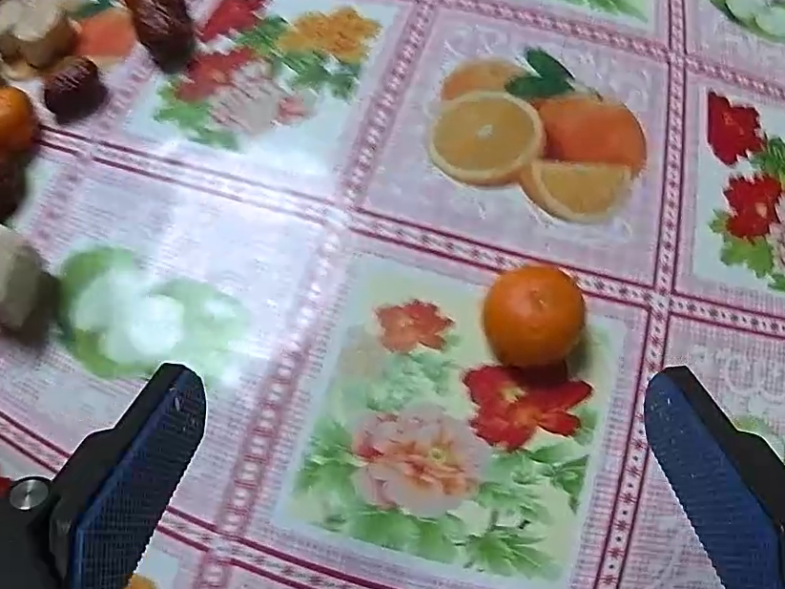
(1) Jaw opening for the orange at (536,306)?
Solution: 33 mm
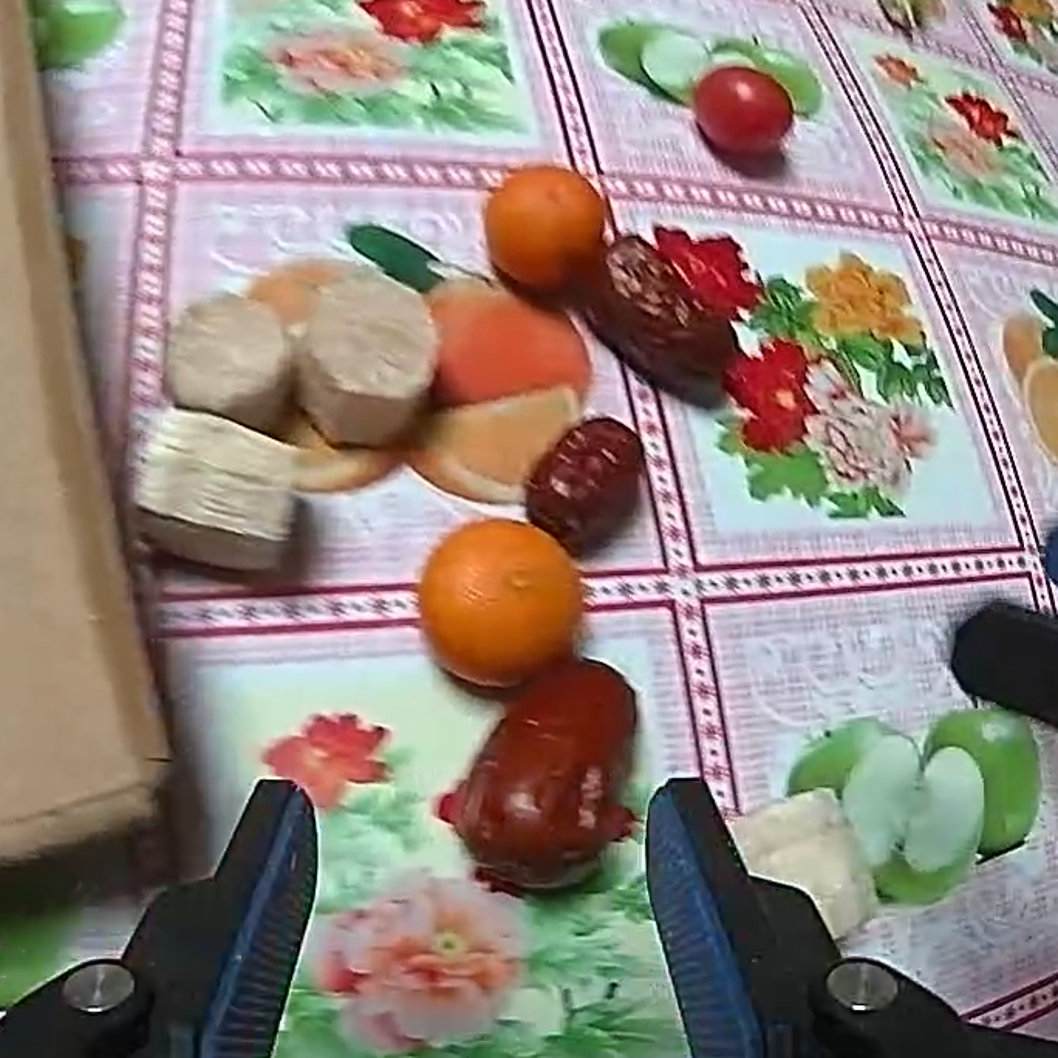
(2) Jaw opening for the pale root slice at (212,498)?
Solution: 32 mm
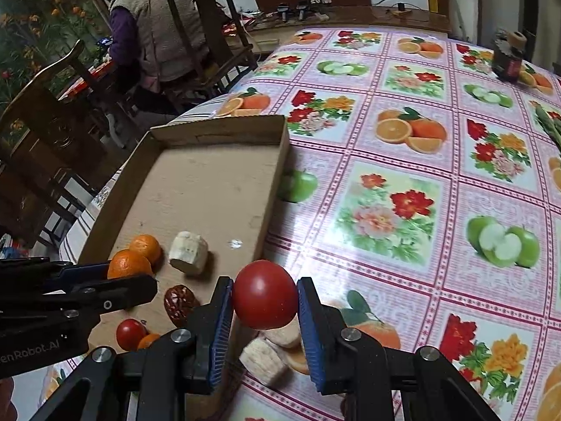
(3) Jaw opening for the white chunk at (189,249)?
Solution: 34 mm
